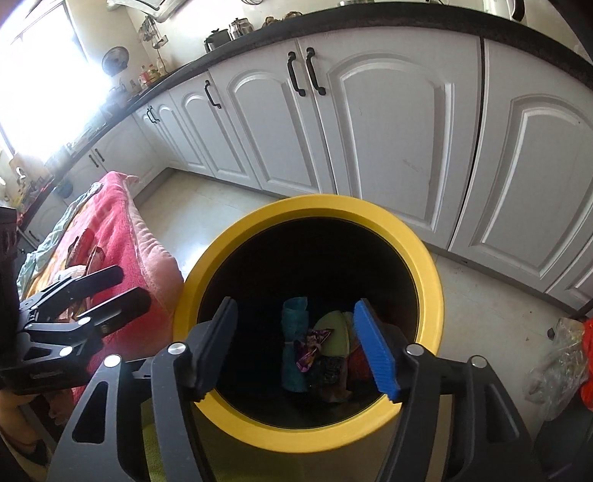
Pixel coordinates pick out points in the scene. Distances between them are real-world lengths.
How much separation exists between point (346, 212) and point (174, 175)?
1.88 metres

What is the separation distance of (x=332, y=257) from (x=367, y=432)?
0.23 meters

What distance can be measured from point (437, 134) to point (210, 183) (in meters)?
1.35

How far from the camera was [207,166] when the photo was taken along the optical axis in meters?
1.20

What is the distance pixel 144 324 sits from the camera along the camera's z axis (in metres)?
0.19

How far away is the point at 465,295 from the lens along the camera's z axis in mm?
579

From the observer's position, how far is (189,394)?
5.9 cm

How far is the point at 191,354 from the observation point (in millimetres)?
72

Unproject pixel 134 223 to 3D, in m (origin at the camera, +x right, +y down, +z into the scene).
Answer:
(-0.271, -0.031, 0.325)

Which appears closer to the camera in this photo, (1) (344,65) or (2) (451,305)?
(1) (344,65)

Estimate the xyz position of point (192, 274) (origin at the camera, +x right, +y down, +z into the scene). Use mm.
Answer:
(-124, 40, 259)

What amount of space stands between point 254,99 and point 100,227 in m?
0.56

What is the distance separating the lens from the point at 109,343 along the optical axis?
0.17m

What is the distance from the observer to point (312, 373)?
12.80 inches

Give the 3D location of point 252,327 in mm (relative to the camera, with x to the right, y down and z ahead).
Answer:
(-68, 136, 344)

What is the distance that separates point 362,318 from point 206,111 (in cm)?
99.1

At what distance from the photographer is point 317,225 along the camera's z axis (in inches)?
11.51

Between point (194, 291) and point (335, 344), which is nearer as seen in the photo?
point (194, 291)

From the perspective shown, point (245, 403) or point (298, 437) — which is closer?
point (298, 437)

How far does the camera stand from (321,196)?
28.0 centimetres

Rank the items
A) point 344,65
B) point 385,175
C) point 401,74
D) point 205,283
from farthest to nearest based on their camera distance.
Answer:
point 385,175 → point 344,65 → point 401,74 → point 205,283

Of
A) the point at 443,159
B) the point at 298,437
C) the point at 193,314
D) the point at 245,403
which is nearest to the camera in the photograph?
the point at 298,437

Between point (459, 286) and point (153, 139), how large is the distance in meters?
2.00
